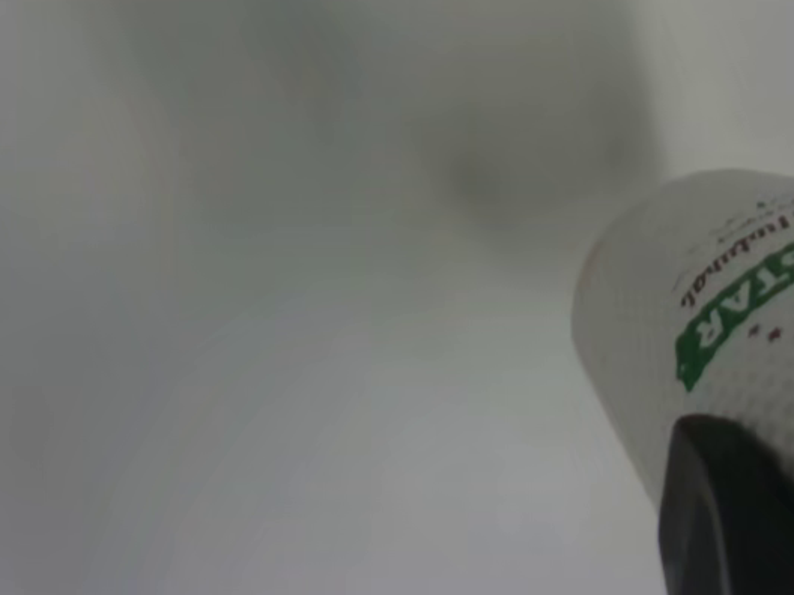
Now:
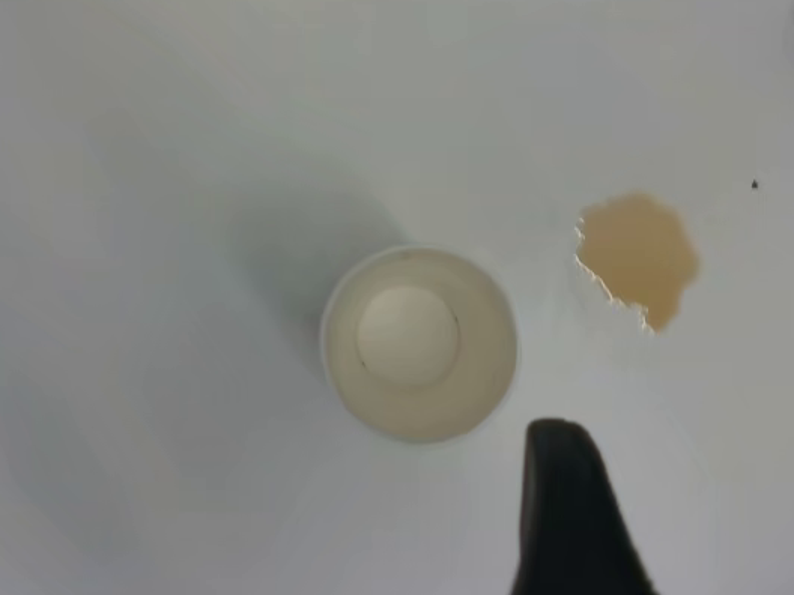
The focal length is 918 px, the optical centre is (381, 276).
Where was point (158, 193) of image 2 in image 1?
out of view
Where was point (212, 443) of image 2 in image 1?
[167, 336]
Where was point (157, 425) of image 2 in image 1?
[59, 282]
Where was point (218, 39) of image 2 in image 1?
out of view
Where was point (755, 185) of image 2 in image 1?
out of view
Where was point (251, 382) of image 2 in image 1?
[265, 234]
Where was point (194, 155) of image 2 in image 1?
out of view
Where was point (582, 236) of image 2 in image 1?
out of view
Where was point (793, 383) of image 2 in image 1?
out of view
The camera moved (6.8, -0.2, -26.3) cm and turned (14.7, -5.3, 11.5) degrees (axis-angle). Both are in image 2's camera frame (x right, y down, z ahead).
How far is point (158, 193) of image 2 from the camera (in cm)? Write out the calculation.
In image 1: out of view, so can't triangulate
Depth by eye ≈ 50.8 cm
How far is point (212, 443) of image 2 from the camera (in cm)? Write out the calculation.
In image 1: (167, 336)
Lens distortion: small
With the camera's turn undone = (167, 336) rotated by (-14.7, 5.3, -11.5) degrees = (286, 613)
Disparity in y = 613 - 443 = 170 px
Pixels from centre = 613 - 276 = 337 px
Depth = (focal length * move down - pixels from centre * move ahead) / disparity = (918 * (-0.2) - 337 * (-26.3)) / 170 = (-183.6 - (-8863.1)) / 170 = 8679.5 / 170 = 51.1 cm
